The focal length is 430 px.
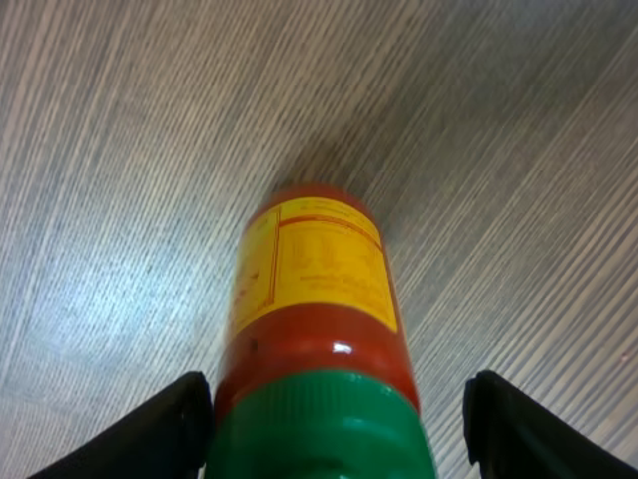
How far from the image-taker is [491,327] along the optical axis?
0.23m

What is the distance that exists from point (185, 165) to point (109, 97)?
0.04 meters

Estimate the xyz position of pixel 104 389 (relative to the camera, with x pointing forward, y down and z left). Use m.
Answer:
(0.245, 0.083, 0.119)

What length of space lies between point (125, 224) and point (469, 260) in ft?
0.57

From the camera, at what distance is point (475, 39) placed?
18.6cm

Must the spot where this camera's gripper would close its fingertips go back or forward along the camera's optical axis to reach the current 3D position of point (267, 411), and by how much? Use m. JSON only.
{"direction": "back", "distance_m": 0.017}

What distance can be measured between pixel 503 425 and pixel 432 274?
150 millimetres

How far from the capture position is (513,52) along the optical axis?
18.8cm

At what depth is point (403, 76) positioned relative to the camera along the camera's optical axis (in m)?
0.19

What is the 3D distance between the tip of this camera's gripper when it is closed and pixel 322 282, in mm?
26

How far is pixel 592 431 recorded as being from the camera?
0.26 metres

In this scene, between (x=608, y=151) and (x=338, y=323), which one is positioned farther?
(x=608, y=151)

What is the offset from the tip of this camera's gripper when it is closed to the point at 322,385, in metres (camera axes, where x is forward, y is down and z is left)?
(-0.014, -0.006, 0.004)

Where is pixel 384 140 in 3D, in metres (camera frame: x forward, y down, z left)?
(0.201, -0.046, -0.031)

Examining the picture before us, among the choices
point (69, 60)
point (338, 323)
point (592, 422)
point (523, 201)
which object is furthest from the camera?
point (592, 422)

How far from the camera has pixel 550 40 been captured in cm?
18.7

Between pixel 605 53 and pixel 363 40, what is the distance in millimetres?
111

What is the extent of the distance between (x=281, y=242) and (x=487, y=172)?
129 millimetres

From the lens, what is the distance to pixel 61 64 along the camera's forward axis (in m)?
0.19

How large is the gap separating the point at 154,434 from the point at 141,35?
0.568ft

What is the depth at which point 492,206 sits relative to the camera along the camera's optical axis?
212 mm

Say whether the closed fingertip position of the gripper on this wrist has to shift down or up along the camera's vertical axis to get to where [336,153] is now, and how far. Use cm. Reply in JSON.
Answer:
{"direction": "up", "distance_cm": 7.4}

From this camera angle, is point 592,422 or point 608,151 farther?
point 592,422

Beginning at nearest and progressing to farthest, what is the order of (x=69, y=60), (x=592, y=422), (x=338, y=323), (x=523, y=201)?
(x=338, y=323) → (x=69, y=60) → (x=523, y=201) → (x=592, y=422)

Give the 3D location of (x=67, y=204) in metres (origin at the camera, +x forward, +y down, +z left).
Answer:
(0.211, -0.017, 0.119)

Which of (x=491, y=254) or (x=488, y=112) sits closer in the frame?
(x=488, y=112)

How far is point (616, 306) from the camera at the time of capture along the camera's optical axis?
23.1 cm
